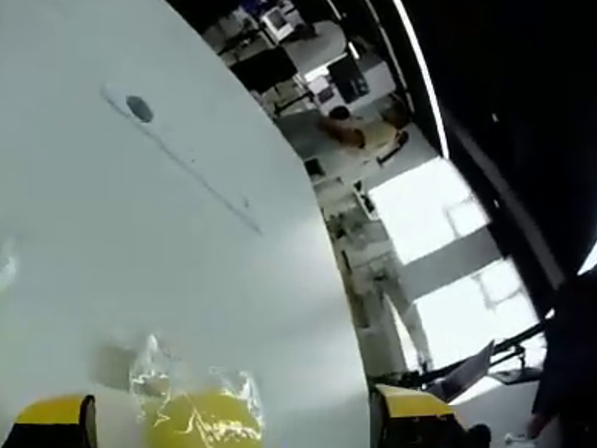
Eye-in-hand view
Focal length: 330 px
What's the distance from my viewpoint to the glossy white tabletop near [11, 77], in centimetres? 16.0 cm
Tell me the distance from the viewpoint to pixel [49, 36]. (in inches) 8.6 in
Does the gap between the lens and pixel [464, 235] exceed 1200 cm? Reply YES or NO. NO
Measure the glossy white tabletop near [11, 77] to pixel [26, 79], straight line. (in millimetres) 17 mm
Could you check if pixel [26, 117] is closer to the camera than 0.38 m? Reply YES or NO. YES
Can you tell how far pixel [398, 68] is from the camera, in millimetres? 5673 mm
